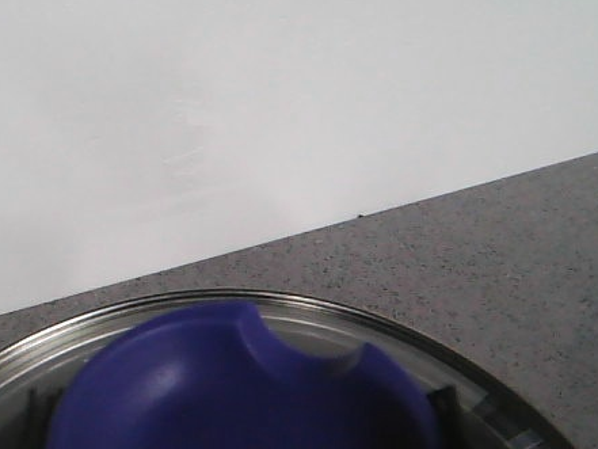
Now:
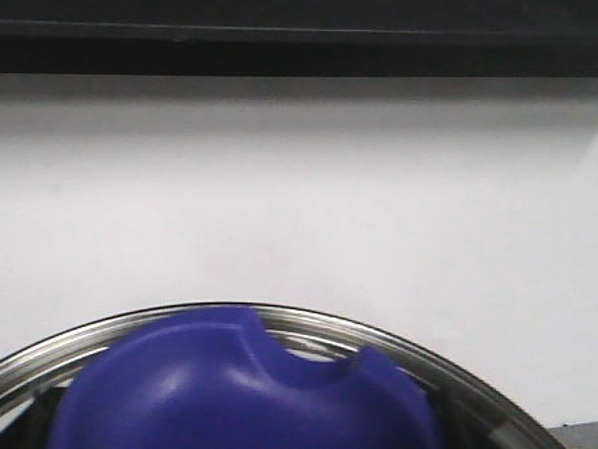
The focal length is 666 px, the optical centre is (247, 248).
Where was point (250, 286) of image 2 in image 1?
out of view
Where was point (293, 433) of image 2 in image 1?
moved
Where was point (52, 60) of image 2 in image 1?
out of view
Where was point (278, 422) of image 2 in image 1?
moved
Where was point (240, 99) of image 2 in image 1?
out of view
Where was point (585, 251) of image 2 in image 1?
out of view
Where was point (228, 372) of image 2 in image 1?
moved
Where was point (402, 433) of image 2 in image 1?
on the gripper
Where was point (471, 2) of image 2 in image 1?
out of view
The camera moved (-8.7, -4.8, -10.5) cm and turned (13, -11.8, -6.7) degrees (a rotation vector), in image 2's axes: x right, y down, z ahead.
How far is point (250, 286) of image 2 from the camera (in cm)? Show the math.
In image 1: out of view, so can't triangulate
Estimated depth ≈ 43.1 cm
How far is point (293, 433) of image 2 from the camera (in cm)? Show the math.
In image 1: it moved, so can't triangulate
Estimated depth ≈ 10.2 cm
